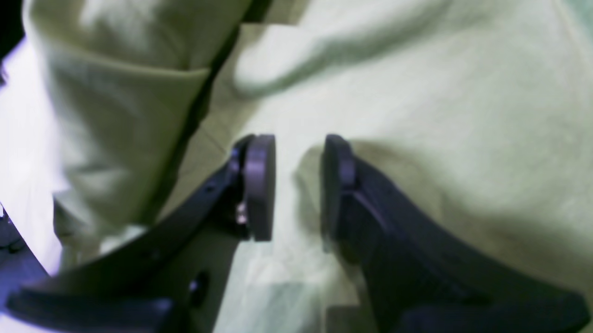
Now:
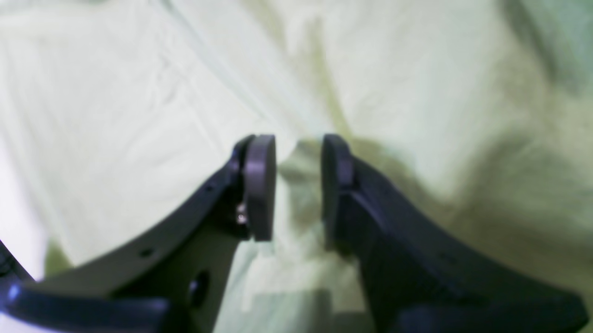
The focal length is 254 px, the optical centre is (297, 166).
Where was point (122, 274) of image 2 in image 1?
on the gripper
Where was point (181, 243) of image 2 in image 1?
on the gripper
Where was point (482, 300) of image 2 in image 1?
on the gripper
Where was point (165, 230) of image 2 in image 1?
on the gripper
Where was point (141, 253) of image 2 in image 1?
on the gripper
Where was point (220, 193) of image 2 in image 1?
on the gripper
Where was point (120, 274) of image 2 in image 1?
on the gripper
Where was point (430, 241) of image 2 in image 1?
on the gripper
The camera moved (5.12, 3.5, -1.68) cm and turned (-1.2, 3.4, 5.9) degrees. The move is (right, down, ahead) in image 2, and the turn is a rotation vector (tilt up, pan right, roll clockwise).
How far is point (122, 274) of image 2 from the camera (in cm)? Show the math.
Same point in image 1: it moves with the camera, so can't triangulate
Depth by eye ≈ 5.0 cm
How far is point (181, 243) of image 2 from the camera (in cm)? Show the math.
Same point in image 1: it moves with the camera, so can't triangulate
Depth by eye ≈ 6.1 cm
